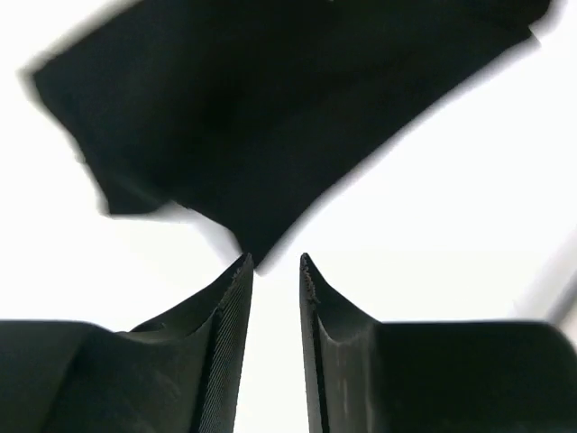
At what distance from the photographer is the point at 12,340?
1.30 inches

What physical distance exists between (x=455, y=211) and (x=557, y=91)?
12.9cm

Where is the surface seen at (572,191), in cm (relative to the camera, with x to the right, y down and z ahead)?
(25.1, -2.5, 31.0)

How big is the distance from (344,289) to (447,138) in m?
0.14

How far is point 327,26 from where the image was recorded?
232 mm

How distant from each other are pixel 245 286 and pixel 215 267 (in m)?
0.13

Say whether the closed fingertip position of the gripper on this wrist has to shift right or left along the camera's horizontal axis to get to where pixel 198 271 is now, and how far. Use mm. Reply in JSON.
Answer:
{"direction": "left", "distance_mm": 57}

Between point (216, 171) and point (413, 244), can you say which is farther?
point (413, 244)

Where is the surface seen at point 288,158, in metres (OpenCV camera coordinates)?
(0.000, -0.042, 0.244)

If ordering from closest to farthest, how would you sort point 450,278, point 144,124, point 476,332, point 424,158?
point 476,332
point 144,124
point 424,158
point 450,278

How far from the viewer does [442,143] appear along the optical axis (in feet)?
0.89

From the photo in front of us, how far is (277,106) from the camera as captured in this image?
0.23 m

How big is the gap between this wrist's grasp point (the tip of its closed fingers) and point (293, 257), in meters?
0.12

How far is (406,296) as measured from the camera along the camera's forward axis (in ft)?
0.96

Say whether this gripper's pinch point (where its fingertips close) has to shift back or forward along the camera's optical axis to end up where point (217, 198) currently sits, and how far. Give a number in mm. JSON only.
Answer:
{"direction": "forward", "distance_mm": 91}

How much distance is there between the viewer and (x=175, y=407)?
6.0 centimetres

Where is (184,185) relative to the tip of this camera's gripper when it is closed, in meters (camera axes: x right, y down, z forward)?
(-0.063, -0.039, 0.085)

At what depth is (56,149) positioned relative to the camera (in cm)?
21.5

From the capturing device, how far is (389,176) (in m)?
0.27

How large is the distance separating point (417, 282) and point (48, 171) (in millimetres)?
279

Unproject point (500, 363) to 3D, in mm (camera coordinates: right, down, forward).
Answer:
(19, 13, 32)

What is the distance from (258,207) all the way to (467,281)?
0.639 ft

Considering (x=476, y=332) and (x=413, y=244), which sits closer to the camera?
(x=476, y=332)

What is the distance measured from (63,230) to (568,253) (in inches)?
16.37

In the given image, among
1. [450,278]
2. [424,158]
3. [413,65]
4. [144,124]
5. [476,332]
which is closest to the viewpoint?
[476,332]

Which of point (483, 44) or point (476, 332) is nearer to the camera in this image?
point (476, 332)

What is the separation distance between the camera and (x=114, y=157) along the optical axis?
0.22 m
